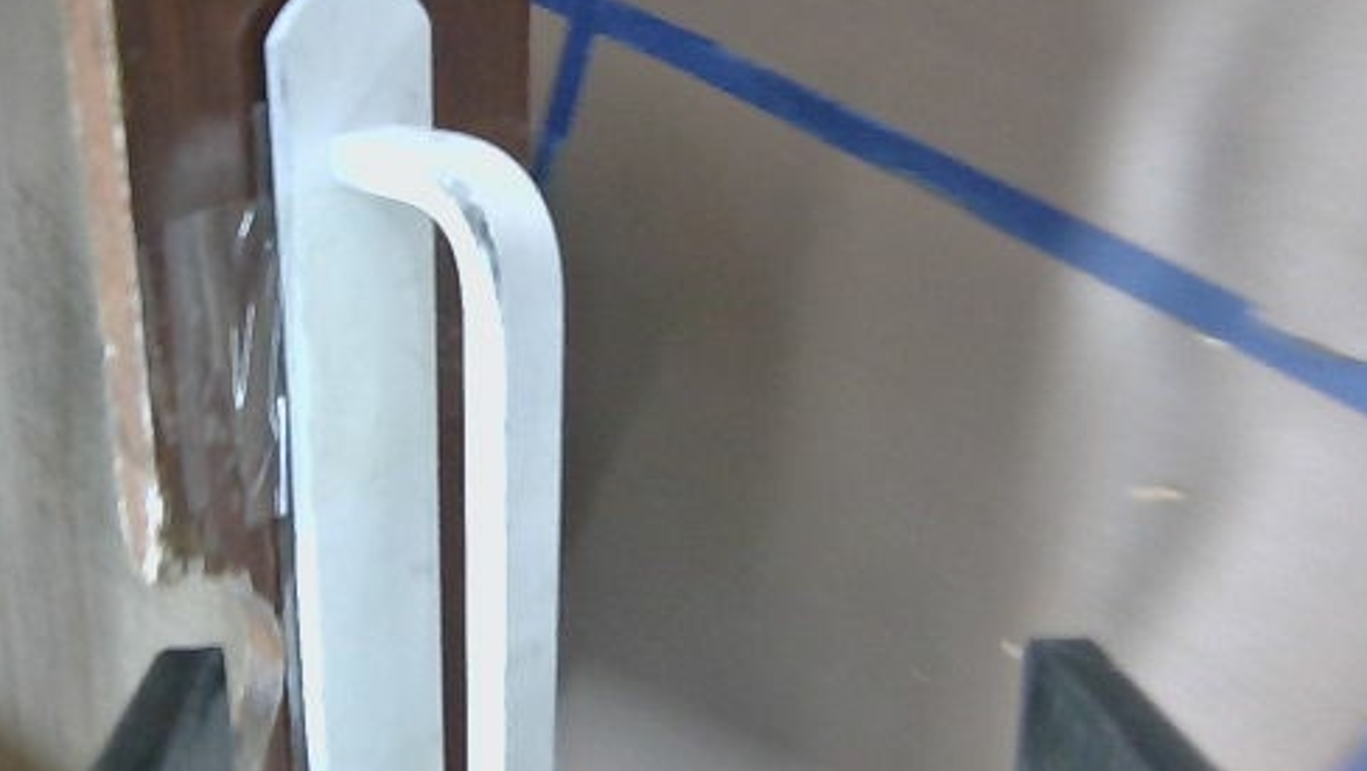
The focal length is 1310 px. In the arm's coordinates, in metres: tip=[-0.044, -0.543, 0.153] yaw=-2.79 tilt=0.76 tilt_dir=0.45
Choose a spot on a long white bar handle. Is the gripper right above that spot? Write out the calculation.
Long white bar handle: pixel (351, 135)
Where the gripper would land: (1131, 368)
Gap right in the image ≈ -0.045 m
Gap up in the image ≈ 0.060 m
Image right, in the arm's axes = (cos(yaw), sin(yaw)) = (cos(-2.79), sin(-2.79)) = (-0.939, -0.344)
Image up, in the arm's axes = (-sin(yaw), cos(yaw)) = (0.344, -0.939)
Move = gap right · image right + gap up · image up = -0.045 · (-0.939, -0.344) + 0.060 · (0.344, -0.939) = (0.063, -0.041) m
New position = tip + move = (-0.044, -0.543) + (0.063, -0.041) = (0.019, -0.584) m
Distance to move = √(0.063² + (-0.041)²) = 0.075 m
Lined up (within 0.02 m)? 0.075 ≥ 0.02, so no
